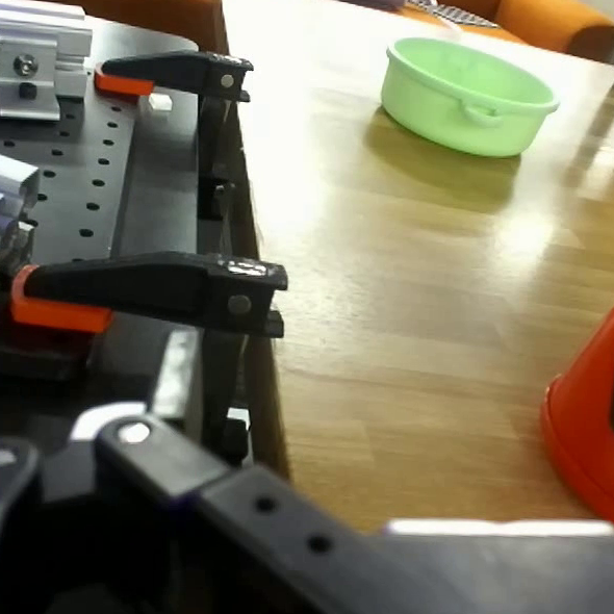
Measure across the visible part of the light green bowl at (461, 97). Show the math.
Actual size ≈ 13.3 cm
Opposite edges: (388, 68), (538, 128)
Size in the image = sqrt((538 - 388)^2 + (128 - 68)^2) = 162 px
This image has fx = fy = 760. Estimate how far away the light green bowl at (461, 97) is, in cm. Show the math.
Depth = focal length * actual size / size in the image = 760 * 13.3 / 162 = 62.4 cm
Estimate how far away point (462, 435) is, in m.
0.332
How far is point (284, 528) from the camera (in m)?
0.087
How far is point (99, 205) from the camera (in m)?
0.378
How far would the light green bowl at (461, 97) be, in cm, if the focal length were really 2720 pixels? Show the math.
Depth = focal length * actual size / size in the image = 2720 * 13.3 / 162 = 223.3 cm
